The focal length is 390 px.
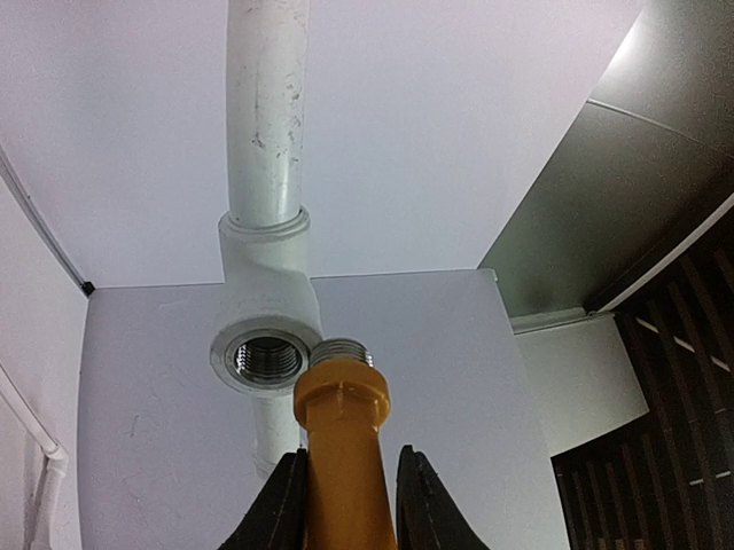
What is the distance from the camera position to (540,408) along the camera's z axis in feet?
4.479

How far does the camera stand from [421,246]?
0.844m

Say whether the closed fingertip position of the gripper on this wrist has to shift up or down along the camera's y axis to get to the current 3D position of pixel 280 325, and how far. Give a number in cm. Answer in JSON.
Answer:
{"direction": "up", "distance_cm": 3.4}

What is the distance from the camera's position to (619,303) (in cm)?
151.9

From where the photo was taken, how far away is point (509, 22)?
16.35 inches

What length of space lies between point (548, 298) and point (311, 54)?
4.347 feet

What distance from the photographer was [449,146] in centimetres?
60.1

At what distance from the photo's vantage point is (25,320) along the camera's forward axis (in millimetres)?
440

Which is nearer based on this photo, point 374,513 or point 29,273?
point 374,513

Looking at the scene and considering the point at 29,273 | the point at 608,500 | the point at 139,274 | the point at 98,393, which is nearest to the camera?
the point at 29,273

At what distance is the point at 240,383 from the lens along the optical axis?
12.5 centimetres

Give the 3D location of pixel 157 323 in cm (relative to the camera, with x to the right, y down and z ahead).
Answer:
(-41.3, 11.5, 73.4)

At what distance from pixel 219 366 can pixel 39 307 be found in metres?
0.596

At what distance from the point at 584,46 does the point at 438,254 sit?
547 mm

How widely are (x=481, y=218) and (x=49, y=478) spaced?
0.926 meters

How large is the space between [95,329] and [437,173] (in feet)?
2.442

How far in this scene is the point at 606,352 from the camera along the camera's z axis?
156.7cm

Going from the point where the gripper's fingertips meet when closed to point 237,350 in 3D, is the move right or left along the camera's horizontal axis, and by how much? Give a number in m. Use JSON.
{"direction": "left", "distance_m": 0.039}

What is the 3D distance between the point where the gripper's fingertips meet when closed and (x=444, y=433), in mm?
716

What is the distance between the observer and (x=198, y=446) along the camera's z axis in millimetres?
629

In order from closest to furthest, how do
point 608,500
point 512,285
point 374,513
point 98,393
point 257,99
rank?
point 374,513 → point 257,99 → point 98,393 → point 512,285 → point 608,500

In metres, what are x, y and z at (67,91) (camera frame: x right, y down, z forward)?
(-0.366, -0.223, 0.363)

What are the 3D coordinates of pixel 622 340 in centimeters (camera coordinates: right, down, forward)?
(132.2, 36.3, 162.2)

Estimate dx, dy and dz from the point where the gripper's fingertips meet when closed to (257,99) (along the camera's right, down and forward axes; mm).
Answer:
(-30, -103, 14)

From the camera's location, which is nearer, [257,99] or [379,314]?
[257,99]

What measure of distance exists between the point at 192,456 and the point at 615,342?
1856mm

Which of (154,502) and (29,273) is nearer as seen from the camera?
(29,273)
